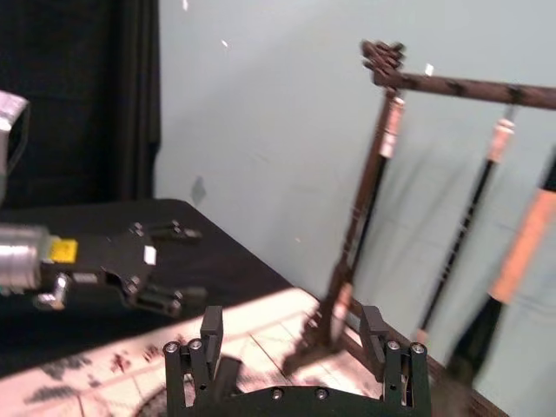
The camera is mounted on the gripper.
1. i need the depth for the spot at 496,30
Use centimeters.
33.0 centimeters
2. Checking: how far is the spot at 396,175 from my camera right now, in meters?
0.425 meters
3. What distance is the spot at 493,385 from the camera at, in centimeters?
36.4 centimeters
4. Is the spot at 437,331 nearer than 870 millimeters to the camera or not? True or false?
true
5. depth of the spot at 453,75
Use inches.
14.3 inches
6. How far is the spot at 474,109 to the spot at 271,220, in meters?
0.365 meters
